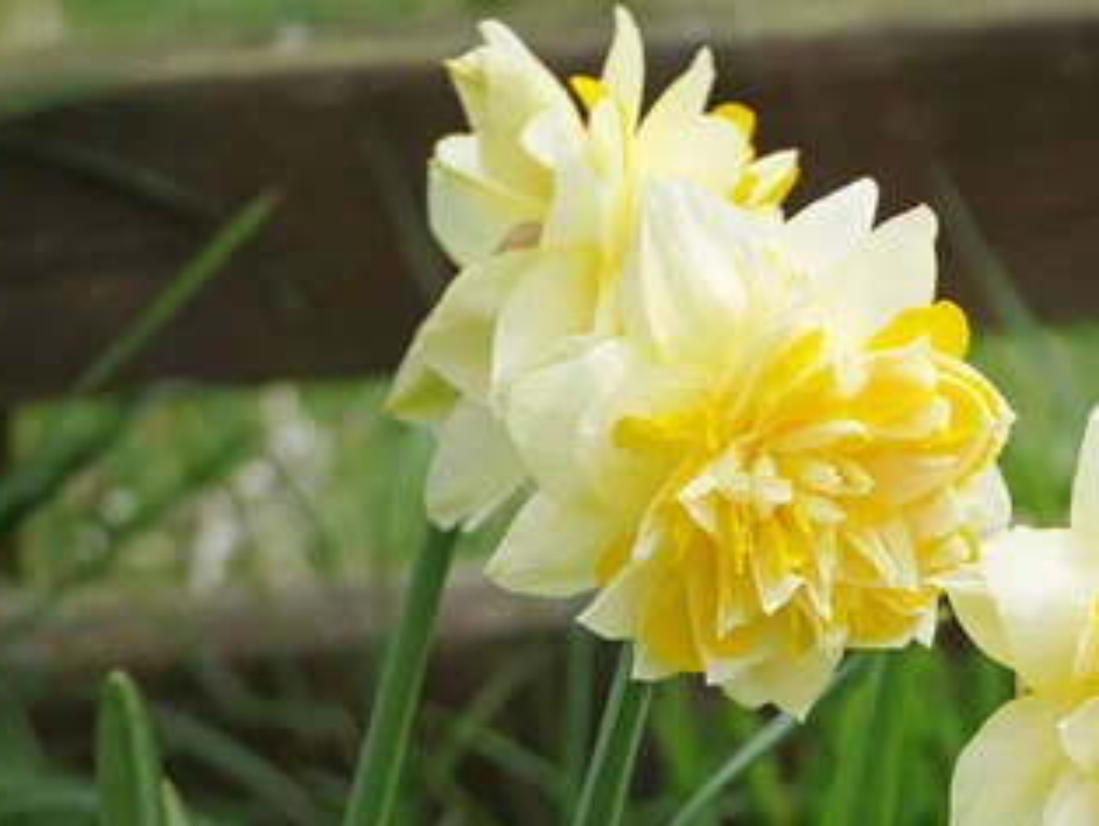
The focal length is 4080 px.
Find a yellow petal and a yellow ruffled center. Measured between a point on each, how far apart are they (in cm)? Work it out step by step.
Yellow petal: pixel (1030, 603), depth ≈ 65.5 cm
Yellow ruffled center: pixel (817, 495), depth ≈ 64.5 cm
Difference in the image plane ≈ 3.8 cm
Depth difference = 65.5 - 64.5 = 1.0 cm
Distance = √(difference in the image plane² + depth difference²) = √(3.8² + 1.0²) = 3.9 cm
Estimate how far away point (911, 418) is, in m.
0.643
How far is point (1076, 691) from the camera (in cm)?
65.9
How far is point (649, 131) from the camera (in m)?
0.707
